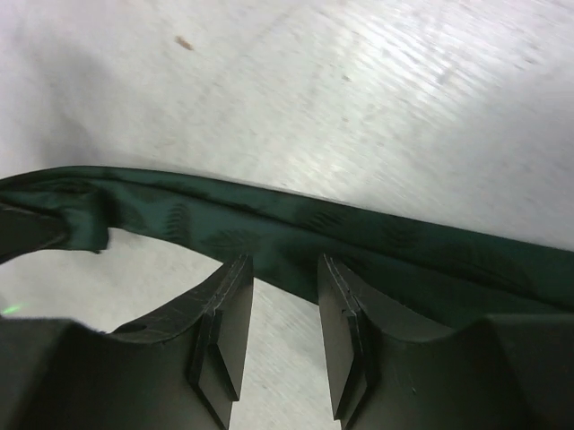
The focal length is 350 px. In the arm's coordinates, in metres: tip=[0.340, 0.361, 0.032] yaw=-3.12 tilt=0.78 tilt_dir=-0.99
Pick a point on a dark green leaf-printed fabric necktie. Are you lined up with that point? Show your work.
Dark green leaf-printed fabric necktie: pixel (455, 275)
Going straight down, the gripper lands at: (297, 245)
Offset right in the picture: about 0.068 m
Offset up in the picture: about -0.001 m
Picture right, in the arm's axes = (cos(yaw), sin(yaw)) = (cos(-3.12), sin(-3.12)) = (-1.000, -0.022)
Picture up, in the arm's axes = (-sin(yaw), cos(yaw)) = (0.022, -1.000)
Move = offset right * picture right + offset up * picture up = 0.068 * (-1.000, -0.022) + (-0.001) * (0.022, -1.000) = (-0.068, 0.000) m
New position = tip + move = (0.340, 0.361) + (-0.068, 0.000) = (0.272, 0.361) m
Length of the move = sqrt((-0.068)^2 + 0.000^2) = 0.068 m
Lined up (within 0.02 m)? 0.068 >= 0.02, so no
